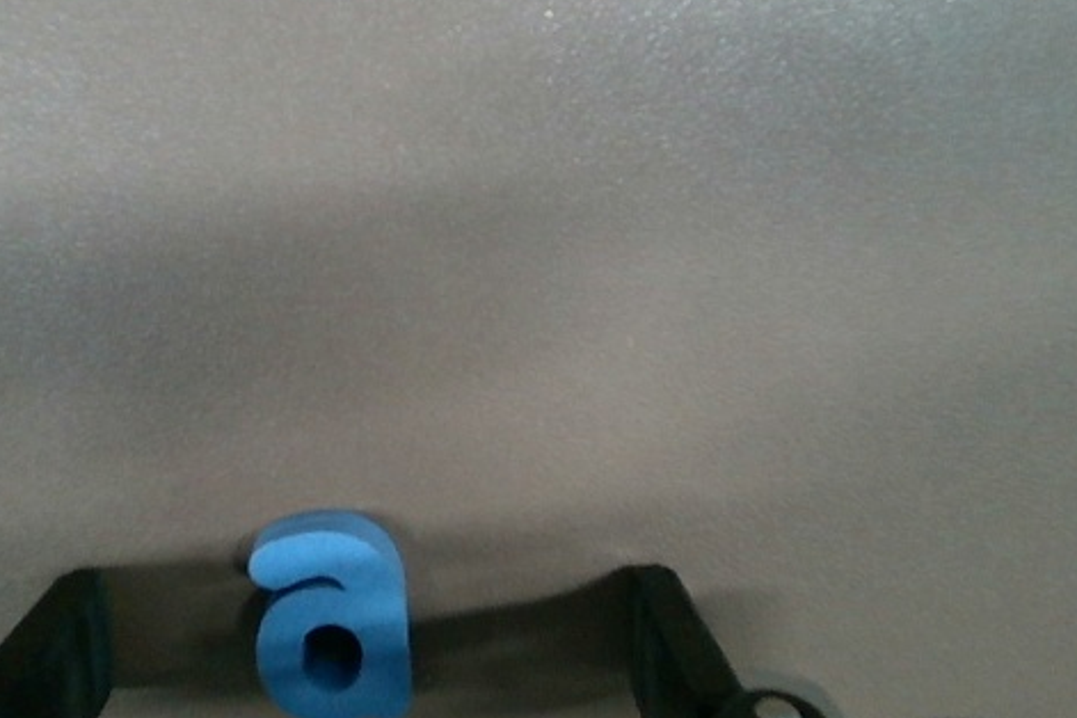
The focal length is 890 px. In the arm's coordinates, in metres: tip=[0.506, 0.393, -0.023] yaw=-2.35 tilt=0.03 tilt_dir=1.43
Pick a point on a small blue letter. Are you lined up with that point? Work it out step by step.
Small blue letter: pixel (337, 623)
Going straight down, the gripper lands at: (372, 584)
Gap right in the picture ≈ -0.003 m
Gap up in the picture ≈ 0.008 m, ignoring height (the point only appears below the landing spot because of the viewpoint)
Picture right, in the arm's axes = (cos(yaw), sin(yaw)) = (cos(-2.35), sin(-2.35)) = (-0.703, -0.711)
Picture up, in the arm's axes = (-sin(yaw), cos(yaw)) = (0.711, -0.703)
Move = gap right × picture right + gap up × picture up = -0.003 × (-0.703, -0.711) + 0.008 × (0.711, -0.703) = (0.008, -0.003) m
Target = tip + move = (0.506, 0.393) + (0.008, -0.003) = (0.514, 0.390) m
Length of the move = √(0.008² + (-0.003)²) = 0.009 m
Lined up (within 0.02 m)? 0.009 < 0.02, so yes
